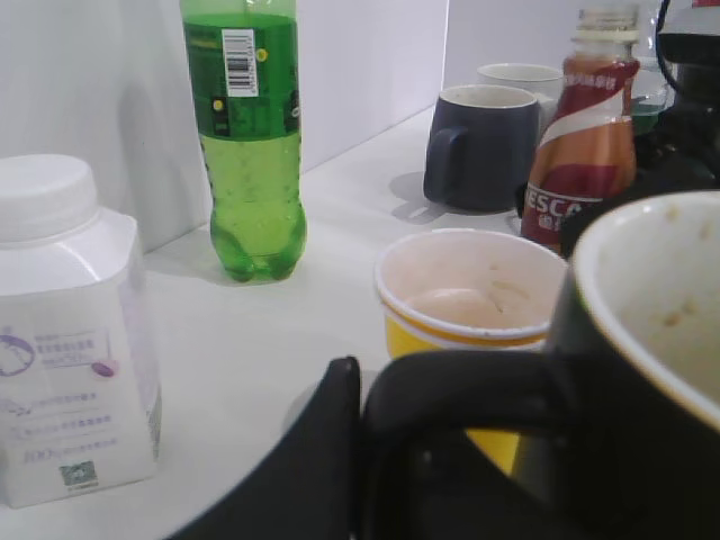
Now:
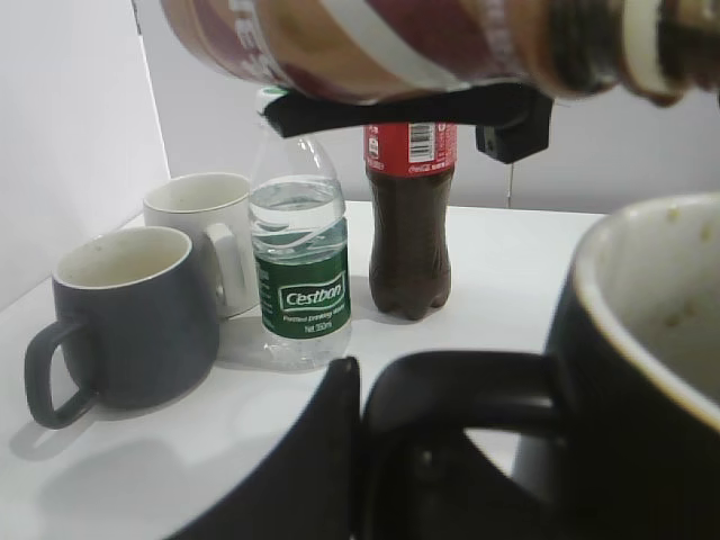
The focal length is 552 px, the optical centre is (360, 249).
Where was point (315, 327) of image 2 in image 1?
hidden
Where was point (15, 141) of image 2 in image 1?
[372, 26]
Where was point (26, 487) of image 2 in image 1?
[414, 234]
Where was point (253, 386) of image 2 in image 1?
hidden
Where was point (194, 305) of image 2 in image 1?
[530, 140]
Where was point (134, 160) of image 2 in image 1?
[425, 66]
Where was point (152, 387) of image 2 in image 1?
[490, 195]
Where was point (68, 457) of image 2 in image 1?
[435, 225]
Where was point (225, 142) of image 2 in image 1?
[497, 60]
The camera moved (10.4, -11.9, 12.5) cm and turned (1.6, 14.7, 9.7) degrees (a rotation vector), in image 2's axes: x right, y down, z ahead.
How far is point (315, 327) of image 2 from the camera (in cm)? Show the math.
Match in image 1: hidden, so can't triangulate
Depth ≈ 34.7 cm
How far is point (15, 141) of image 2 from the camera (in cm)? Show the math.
Match in image 1: (372, 26)
Lens distortion: small
With the camera's turn undone = (372, 26) rotated by (-1.6, -14.7, -9.7) degrees = (191, 49)
Shift in x = 191 − 15 = 176 px
Pixels from centre = 191 − 360 = -169 px
Depth = (focal length × move right − pixels from centre × move ahead) / shift = (552 × 10.4 − (-169) × 12.5) / 176 = (5740.8 − (-2112.5)) / 176 = 7853.3 / 176 = 44.6 cm
